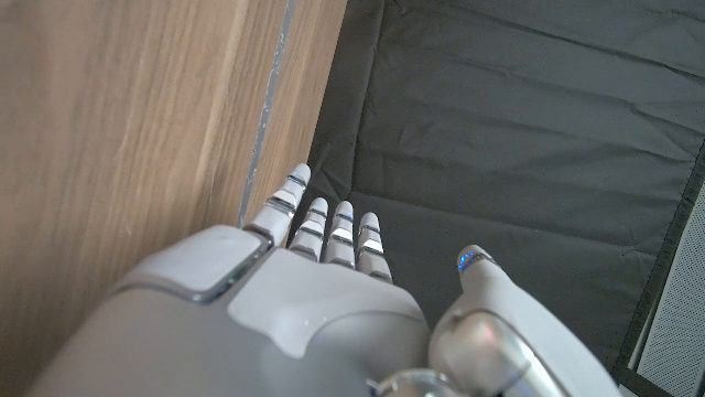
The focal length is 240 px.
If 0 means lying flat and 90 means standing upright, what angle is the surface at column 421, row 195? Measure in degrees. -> 89
